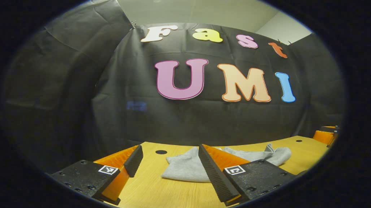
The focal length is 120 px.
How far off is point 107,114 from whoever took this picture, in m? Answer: The depth is 0.593 metres.
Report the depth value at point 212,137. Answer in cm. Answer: About 60.9 centimetres from the camera.
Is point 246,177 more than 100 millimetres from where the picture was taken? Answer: No.
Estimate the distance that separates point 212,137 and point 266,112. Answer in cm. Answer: Close to 38.0 centimetres.
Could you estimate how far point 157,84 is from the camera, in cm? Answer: Depth: 62.3 centimetres.
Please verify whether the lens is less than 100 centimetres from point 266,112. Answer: Yes.
